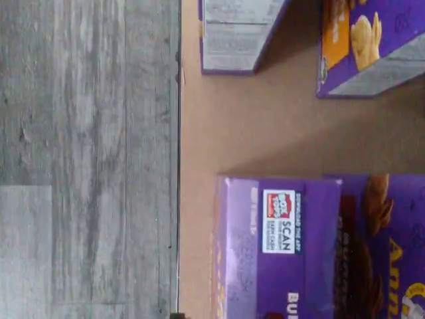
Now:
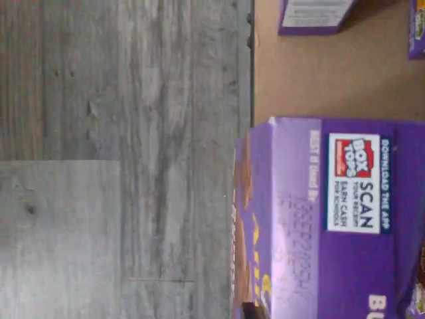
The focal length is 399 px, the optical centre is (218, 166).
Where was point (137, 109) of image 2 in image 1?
[71, 136]
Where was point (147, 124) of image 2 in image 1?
[80, 150]
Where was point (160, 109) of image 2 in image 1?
[94, 135]
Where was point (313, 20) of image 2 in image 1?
[229, 65]
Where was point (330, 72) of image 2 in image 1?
[248, 109]
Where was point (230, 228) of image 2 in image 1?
[160, 250]
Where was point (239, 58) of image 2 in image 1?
[171, 90]
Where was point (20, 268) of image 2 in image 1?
out of view
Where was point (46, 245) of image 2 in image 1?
out of view
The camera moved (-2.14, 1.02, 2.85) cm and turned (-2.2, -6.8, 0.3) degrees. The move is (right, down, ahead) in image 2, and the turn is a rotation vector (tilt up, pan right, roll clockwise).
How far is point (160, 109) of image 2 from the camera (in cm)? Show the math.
Same point in image 1: (94, 135)
Lens distortion: small
With the camera's turn undone = (94, 135) rotated by (2.2, 6.8, -0.3) degrees = (144, 121)
Shift in x = 144 - 160 = -16 px
Pixels from centre = 144 - 218 = -74 px
Depth = (focal length * move right - pixels from centre * move ahead) / shift = (399 * (-2.14) - (-74) * 2.85) / (-16) = (-853.86 - (-210.9)) / (-16) = -642.96 / (-16) = 40.2 cm
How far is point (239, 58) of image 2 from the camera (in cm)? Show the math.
Same point in image 1: (171, 90)
Lens distortion: small
With the camera's turn undone = (171, 90) rotated by (2.2, 6.8, -0.3) degrees = (218, 75)
Shift in x = 218 - 239 = -21 px
Pixels from centre = 218 - 218 = 0 px
Depth = (focal length * move right - pixels from centre * move ahead) / shift = (399 * (-2.14) - 0 * 2.85) / (-21) = (-853.86 - 0) / (-21) = -853.86 / (-21) = 40.7 cm
